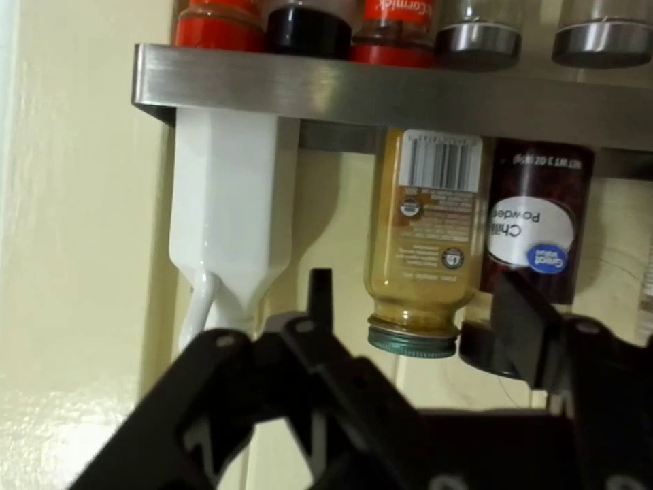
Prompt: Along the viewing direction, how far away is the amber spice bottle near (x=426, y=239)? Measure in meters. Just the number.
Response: 0.217

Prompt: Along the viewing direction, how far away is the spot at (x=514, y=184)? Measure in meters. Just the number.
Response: 0.222

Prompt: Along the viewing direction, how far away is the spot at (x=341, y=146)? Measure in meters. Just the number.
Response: 0.285

